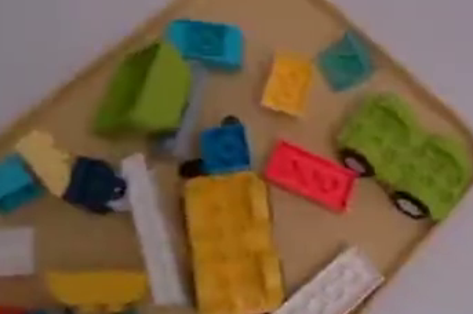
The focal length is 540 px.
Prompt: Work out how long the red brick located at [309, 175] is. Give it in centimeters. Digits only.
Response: 6.5

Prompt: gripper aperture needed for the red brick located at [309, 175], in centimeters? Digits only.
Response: 3.3

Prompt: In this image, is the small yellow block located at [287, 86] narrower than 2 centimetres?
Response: No.

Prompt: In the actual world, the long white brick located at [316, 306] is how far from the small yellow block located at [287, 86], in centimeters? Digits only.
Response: 15.9

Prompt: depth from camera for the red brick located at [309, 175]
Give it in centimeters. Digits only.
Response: 39.4

